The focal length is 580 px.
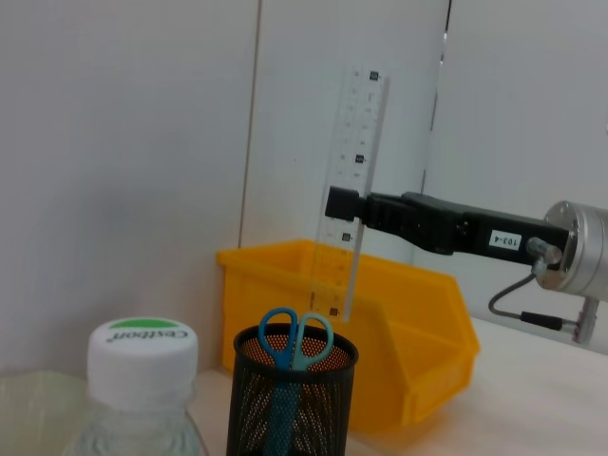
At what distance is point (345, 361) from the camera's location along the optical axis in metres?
0.397

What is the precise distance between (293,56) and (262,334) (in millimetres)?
305

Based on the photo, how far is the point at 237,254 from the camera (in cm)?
55.4

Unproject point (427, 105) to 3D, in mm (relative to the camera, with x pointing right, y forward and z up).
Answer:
(188, 842, 181)

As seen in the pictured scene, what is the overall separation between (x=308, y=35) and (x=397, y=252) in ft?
1.267

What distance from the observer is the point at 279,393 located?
0.348m

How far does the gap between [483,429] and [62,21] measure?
467 mm

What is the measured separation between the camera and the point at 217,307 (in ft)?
1.835

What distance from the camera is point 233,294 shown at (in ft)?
1.794

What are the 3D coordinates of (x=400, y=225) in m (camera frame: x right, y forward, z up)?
(0.075, 0.423, 0.004)

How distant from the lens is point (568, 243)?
386 mm

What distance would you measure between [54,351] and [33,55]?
20.8 cm

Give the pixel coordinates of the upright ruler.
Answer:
(357, 133)

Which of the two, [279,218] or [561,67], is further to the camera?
[561,67]

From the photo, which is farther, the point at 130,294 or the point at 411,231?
the point at 130,294

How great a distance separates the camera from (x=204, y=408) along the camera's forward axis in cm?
49.7

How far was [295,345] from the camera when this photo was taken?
15.78 inches

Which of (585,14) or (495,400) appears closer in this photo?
(495,400)
